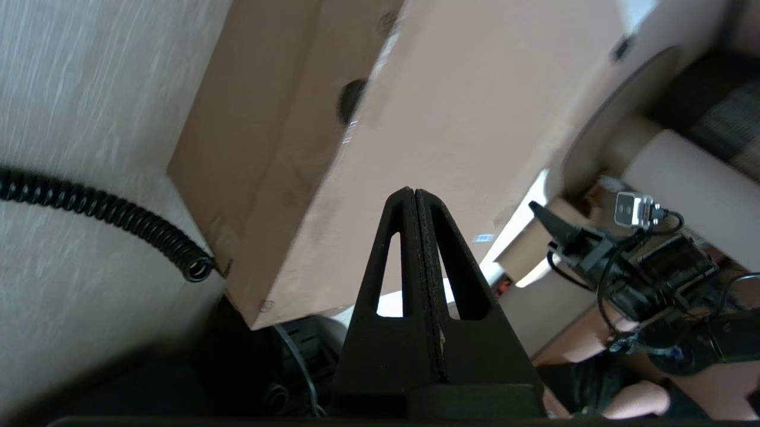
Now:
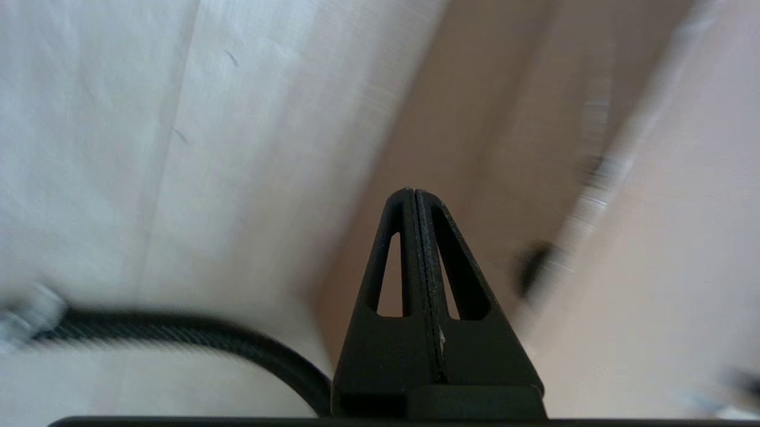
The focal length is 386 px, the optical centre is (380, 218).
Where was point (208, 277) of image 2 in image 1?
[48, 137]
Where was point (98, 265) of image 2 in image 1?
out of view
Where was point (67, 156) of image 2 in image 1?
out of view
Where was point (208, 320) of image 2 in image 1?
[53, 186]
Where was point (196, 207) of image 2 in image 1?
[24, 53]
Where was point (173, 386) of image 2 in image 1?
[13, 261]
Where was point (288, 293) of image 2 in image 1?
[144, 163]
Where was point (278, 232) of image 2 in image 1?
[129, 95]
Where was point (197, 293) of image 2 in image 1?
[36, 154]
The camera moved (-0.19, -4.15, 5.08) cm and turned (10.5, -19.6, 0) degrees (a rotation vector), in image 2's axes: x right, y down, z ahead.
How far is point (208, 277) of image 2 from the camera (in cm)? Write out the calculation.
In image 1: (48, 137)
Lens distortion: small
Corrected for the turn = (48, 137) rotated by (-10.5, 19.6, 0) degrees = (235, 218)
Parallax in y = 218 − 277 = -59 px
Pixels from centre = 218 − 218 = 0 px
Depth = (focal length × move down − pixels from centre × move ahead) ÷ parallax = (386 × (-4.15) − 0 × 5.08) ÷ (-59) = (-1601.9 − 0) ÷ (-59) = -1601.9 ÷ (-59) = 27.2 cm
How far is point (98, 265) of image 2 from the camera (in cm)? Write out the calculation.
In image 1: out of view, so can't triangulate
Depth by eye ≈ 22.9 cm
